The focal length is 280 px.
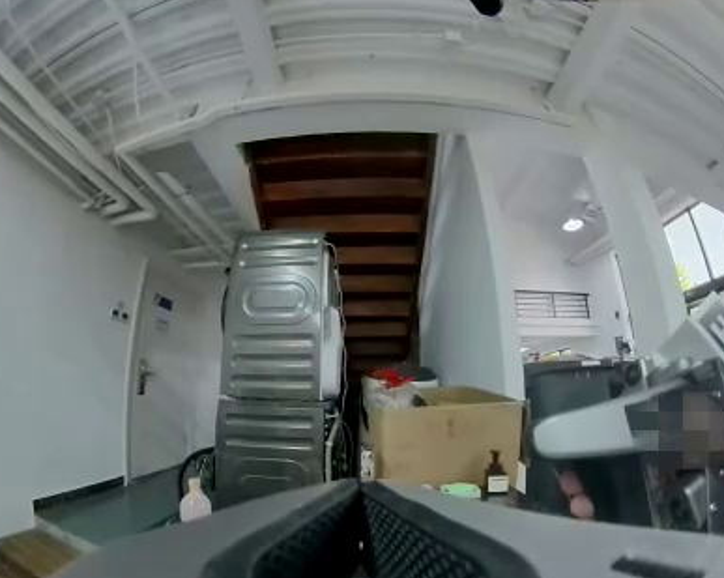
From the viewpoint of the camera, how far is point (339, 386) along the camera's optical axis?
1347 millimetres

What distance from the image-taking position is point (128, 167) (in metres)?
1.638

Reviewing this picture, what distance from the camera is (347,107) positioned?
149.4 cm

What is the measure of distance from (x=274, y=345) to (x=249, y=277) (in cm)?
36.5

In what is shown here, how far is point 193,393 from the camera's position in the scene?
2958 mm

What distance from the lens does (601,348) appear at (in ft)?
18.765

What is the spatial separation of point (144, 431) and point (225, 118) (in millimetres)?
2718

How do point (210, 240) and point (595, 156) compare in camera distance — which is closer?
point (595, 156)

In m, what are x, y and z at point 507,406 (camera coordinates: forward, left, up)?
(0.865, -0.518, -0.396)

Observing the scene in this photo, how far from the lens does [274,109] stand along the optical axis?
57.76 inches

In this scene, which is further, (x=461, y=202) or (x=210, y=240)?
(x=210, y=240)

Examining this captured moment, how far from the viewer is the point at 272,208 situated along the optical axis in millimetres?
2130

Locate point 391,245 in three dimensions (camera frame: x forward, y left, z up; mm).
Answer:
(2384, -248, 363)

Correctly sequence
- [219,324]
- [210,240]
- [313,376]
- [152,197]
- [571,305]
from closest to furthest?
[313,376] → [152,197] → [210,240] → [219,324] → [571,305]

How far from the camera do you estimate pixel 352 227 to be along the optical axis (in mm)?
2195

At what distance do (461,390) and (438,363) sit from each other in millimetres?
878

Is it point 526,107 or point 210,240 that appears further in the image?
point 210,240

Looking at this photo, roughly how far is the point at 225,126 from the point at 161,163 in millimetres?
843

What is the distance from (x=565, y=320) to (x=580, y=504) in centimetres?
760.5

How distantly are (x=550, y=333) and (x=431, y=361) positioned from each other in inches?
200.30

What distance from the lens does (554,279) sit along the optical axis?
6368mm

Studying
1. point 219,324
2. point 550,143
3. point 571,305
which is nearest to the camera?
point 550,143

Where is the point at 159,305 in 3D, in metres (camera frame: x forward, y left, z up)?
(2.584, 2.094, -0.099)
